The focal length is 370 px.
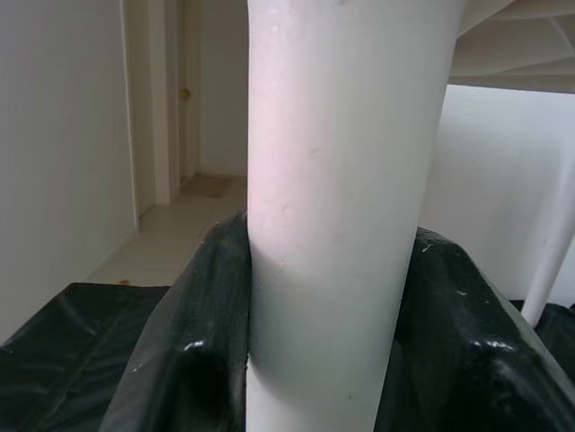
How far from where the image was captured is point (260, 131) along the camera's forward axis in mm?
66

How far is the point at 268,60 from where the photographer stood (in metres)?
0.06

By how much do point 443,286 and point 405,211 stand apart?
15 mm

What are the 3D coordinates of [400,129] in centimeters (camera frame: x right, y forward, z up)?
(1.8, 6.2, 1.5)

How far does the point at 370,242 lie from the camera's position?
0.07m

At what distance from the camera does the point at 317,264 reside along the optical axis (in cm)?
6.7

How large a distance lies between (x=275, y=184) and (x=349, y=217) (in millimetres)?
15

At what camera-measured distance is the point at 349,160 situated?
2.43 inches

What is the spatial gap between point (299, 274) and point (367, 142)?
0.088 feet

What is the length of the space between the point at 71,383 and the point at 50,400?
0.03 meters

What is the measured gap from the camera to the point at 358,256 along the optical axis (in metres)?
0.07

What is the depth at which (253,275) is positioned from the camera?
7.4cm

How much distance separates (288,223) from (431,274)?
0.03 metres

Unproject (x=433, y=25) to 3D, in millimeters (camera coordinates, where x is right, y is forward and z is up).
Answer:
(23, 57, 30)

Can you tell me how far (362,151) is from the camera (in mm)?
61

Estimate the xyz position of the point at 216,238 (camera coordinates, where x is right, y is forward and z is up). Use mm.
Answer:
(-15, 73, -5)

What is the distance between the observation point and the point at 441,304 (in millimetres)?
61
